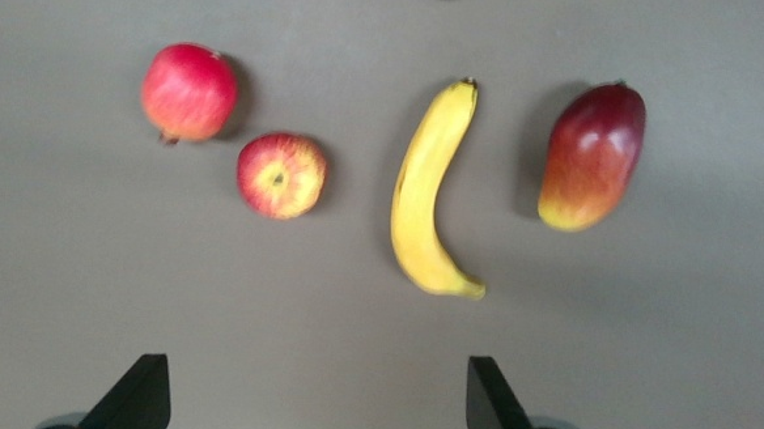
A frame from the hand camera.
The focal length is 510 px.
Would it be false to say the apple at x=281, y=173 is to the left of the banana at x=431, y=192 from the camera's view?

no

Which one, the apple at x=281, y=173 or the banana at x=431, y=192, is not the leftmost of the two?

the banana

